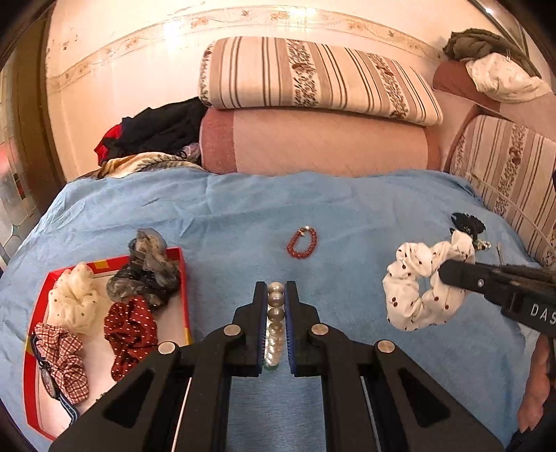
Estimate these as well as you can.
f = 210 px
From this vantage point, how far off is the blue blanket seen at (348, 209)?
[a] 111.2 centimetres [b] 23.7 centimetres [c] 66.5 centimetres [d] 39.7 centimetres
[d] 39.7 centimetres
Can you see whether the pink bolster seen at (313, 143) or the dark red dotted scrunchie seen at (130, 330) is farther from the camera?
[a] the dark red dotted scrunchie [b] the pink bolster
[b] the pink bolster
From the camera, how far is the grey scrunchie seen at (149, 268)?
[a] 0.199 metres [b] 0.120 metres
[a] 0.199 metres
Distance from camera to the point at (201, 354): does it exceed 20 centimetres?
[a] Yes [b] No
[b] No
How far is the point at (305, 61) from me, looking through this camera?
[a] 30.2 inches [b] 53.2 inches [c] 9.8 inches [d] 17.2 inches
[d] 17.2 inches
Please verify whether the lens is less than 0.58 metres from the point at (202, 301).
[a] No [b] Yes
[b] Yes
